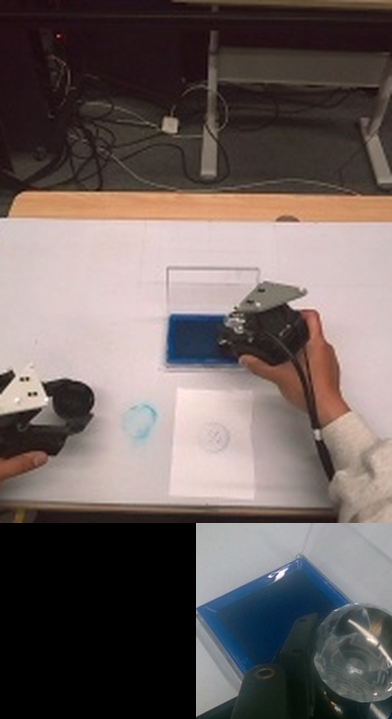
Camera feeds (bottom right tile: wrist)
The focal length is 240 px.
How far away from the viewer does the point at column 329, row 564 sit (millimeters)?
Its depth is about 208 mm.

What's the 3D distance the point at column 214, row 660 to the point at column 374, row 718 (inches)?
Somewhere around 4.1 in.

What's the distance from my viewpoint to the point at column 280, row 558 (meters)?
Somewhere near 0.212 m.

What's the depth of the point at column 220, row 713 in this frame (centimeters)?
7.0 cm or so.

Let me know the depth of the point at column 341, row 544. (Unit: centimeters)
The depth is 22.2 cm.

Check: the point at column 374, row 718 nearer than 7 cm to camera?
no

